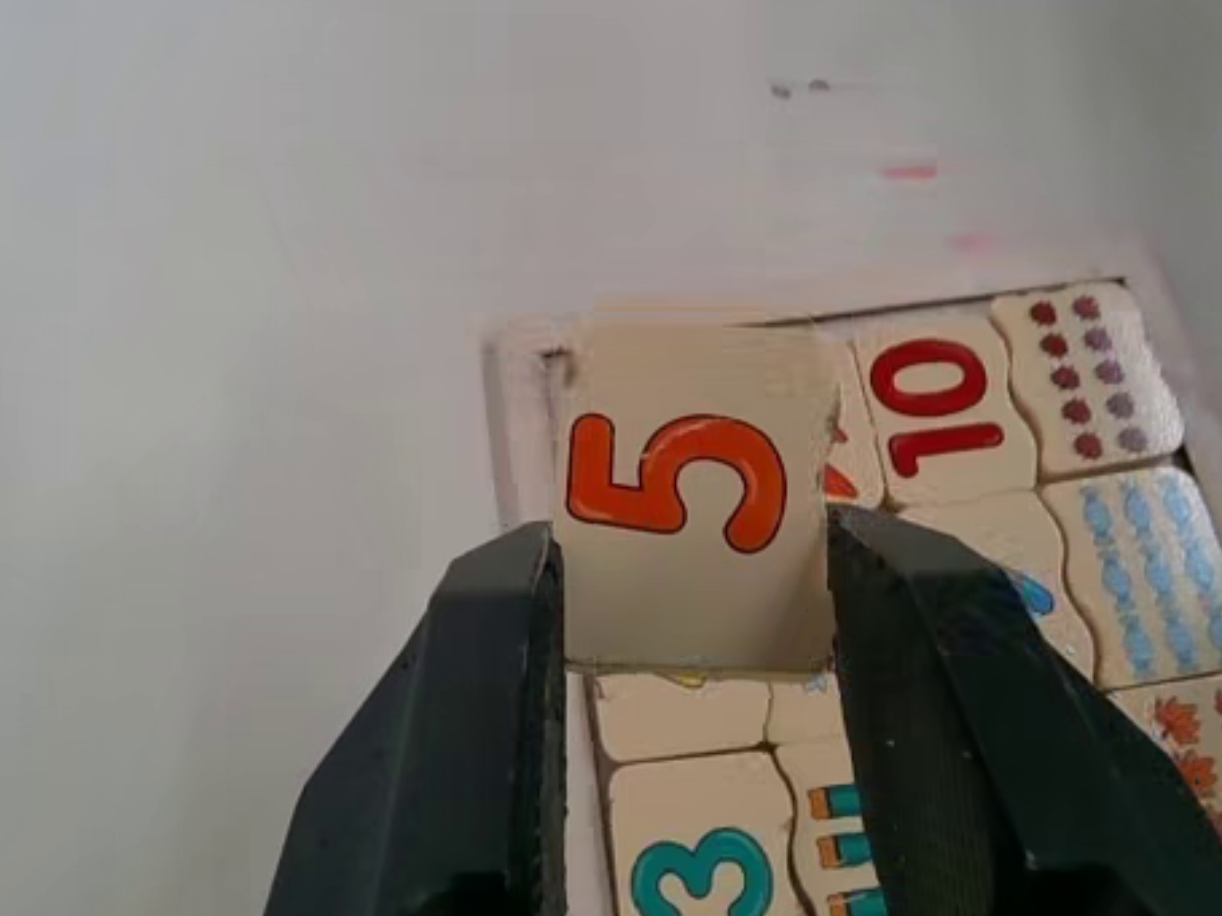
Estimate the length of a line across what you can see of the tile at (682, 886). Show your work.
Physical span ≈ 2.7 cm
Opposite edges: (615, 894), (789, 875)
Span in pixels = sqrt((789 - 615)^2 + (894 - 875)^2) = 175 px
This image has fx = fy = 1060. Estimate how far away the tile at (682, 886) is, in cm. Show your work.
Distance from the camera = focal length * physical span / span in pixels = 1060 * 2.7 / 175 = 16.4 cm
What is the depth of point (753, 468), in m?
0.101
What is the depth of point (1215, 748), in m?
0.168
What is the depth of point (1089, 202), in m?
0.211
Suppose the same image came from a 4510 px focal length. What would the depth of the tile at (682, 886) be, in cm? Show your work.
Distance from the camera = focal length * physical span / span in pixels = 4510 * 2.7 / 175 = 69.6 cm
